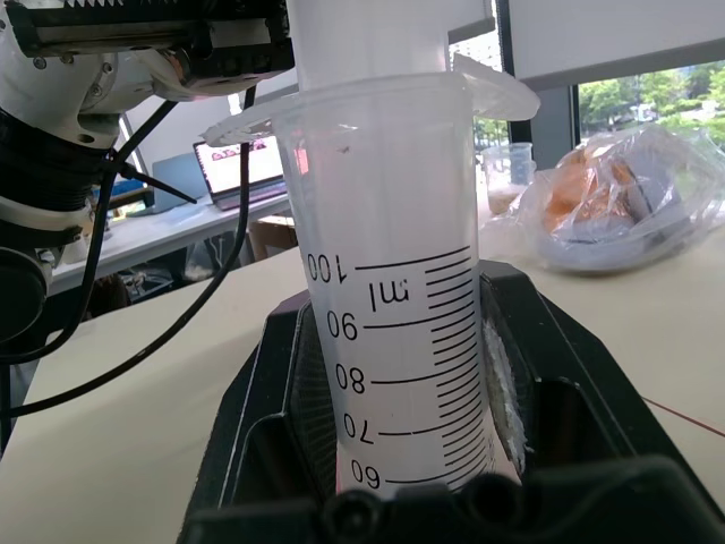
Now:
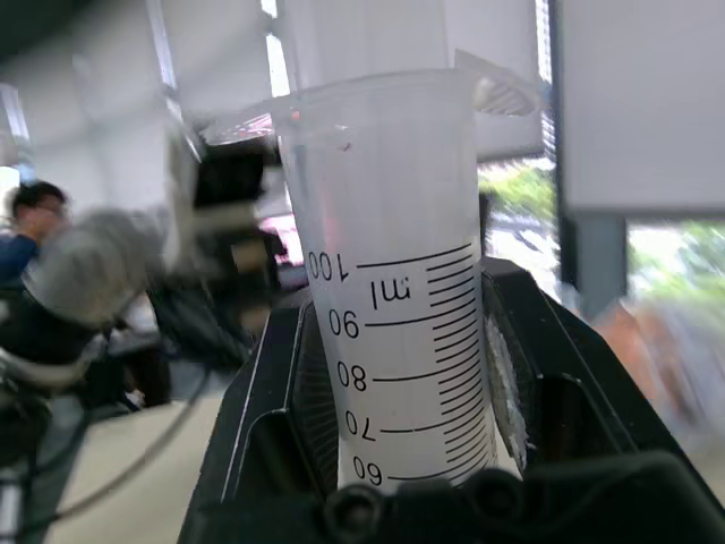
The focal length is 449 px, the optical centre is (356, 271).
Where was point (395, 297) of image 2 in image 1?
moved
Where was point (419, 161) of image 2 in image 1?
moved
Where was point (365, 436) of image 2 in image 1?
moved
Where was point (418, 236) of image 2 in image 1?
moved
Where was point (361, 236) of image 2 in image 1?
moved
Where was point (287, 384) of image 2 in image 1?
on the gripper
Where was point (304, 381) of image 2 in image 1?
on the gripper
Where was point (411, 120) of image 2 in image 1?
moved
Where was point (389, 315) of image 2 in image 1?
moved
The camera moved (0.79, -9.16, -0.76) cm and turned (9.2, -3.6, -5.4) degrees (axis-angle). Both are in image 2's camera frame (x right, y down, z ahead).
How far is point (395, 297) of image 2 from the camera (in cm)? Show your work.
In image 1: it moved, so can't triangulate
Estimated depth ≈ 7.5 cm
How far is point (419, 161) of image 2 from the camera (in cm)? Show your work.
In image 1: it moved, so can't triangulate
Estimated depth ≈ 7.3 cm
